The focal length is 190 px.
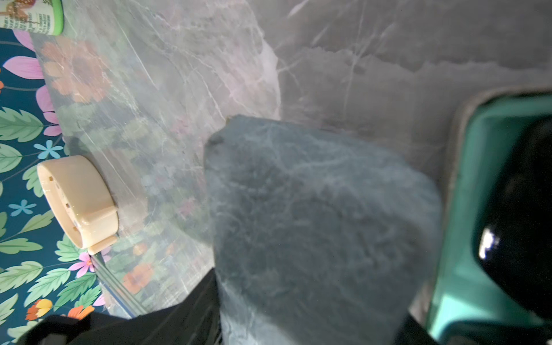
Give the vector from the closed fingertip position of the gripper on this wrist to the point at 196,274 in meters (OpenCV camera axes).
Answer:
(-0.090, 0.053, 0.108)

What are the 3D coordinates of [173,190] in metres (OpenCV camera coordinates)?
(-0.101, 0.019, 0.180)

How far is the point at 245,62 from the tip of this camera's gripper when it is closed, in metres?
0.108

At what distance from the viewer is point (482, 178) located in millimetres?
69

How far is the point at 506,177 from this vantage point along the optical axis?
0.213 feet

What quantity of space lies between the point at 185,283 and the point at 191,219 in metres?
0.098

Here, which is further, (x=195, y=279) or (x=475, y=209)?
(x=195, y=279)

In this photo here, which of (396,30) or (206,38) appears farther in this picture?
(206,38)

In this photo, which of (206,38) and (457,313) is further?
(206,38)

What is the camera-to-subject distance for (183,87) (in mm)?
135

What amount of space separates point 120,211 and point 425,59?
34.6 centimetres

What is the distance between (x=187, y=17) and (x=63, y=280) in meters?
0.608

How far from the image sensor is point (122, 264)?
321mm

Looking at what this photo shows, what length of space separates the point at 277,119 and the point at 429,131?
0.225 feet

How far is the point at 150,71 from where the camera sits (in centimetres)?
14.7

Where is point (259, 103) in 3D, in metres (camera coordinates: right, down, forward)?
(-0.012, -0.035, 0.109)

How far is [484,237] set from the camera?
7.2cm

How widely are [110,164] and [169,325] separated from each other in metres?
0.243

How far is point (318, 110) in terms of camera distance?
0.094m

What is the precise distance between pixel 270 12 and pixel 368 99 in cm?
6.1

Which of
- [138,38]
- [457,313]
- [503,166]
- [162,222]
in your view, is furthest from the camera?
[162,222]

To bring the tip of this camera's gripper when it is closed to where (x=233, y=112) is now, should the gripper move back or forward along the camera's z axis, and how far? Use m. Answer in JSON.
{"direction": "forward", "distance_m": 0.025}

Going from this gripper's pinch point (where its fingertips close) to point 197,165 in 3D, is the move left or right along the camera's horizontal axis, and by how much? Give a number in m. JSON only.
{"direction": "left", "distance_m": 0.067}

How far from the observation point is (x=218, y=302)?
9.0 cm

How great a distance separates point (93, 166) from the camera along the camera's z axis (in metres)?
0.261

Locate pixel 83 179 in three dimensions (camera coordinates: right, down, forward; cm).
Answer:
(-25.6, 1.2, 24.9)

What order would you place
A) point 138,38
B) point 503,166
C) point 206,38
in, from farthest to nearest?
point 138,38
point 206,38
point 503,166
